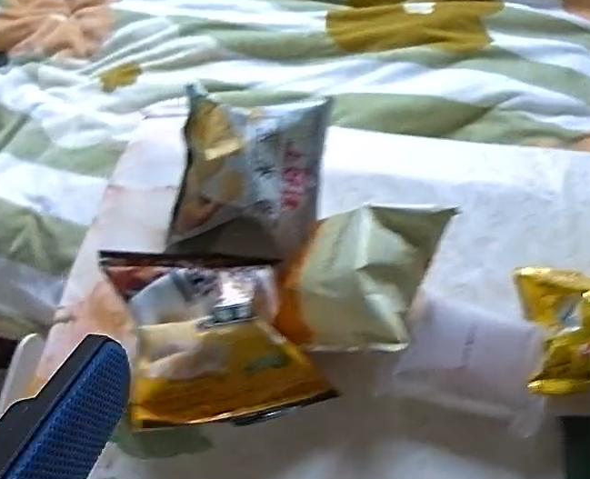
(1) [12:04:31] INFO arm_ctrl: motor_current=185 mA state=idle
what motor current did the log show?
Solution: The log shows a motor current of 185 mA.
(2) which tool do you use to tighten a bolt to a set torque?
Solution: a torque wrench
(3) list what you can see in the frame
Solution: Several snack-style packets, a pale translucent item, a white surface, a patterned bed cover and a blue and black gripper finger.
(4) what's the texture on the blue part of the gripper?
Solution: fine grid of small bumps
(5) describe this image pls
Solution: A slightly blurry wrist-cam view of shiny packets lying on a white surface, with a patterned fabric behind and a gripper finger at the lower left.
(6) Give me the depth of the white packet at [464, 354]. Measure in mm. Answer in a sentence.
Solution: It's 315 mm away.
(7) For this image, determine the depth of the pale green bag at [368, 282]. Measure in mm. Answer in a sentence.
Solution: The camera is 303 mm from the pale green bag at [368, 282].
